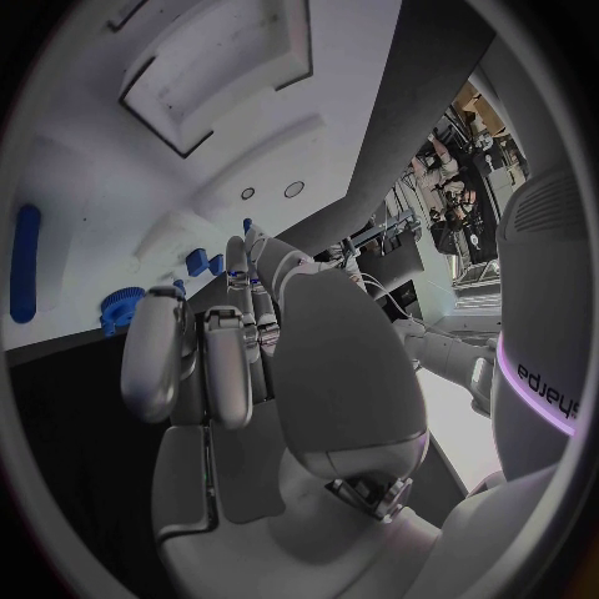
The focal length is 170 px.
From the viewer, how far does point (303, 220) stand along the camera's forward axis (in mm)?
274

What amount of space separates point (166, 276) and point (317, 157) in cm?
19.3

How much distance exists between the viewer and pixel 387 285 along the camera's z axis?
4.318 feet

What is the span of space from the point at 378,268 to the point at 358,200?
118.1cm

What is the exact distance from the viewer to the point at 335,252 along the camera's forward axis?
155.2 cm

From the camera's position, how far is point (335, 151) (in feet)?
0.45

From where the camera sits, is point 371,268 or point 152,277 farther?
point 371,268

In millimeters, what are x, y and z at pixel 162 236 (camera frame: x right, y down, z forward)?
(-111, -42, 112)

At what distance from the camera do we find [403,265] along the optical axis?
1298 mm

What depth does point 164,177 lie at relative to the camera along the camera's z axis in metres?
0.07

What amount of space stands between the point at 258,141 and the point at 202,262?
11.0 centimetres

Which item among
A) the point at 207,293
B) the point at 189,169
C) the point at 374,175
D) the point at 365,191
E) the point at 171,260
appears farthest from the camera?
the point at 207,293

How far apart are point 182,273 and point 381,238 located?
4.824 ft

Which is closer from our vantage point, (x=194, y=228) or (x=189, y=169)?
(x=189, y=169)

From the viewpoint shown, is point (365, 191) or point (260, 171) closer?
point (260, 171)

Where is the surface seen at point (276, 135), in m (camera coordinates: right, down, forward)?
(-0.012, -0.087, 0.091)

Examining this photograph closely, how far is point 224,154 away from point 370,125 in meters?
0.14

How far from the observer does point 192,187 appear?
95 millimetres

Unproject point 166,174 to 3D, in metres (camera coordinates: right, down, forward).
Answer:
(-0.077, -0.060, 0.072)

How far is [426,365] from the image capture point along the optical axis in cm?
36.6

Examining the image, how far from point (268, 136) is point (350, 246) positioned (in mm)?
1255

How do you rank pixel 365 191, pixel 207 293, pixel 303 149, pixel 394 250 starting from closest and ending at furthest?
1. pixel 303 149
2. pixel 365 191
3. pixel 207 293
4. pixel 394 250

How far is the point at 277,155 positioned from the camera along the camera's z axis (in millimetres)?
106
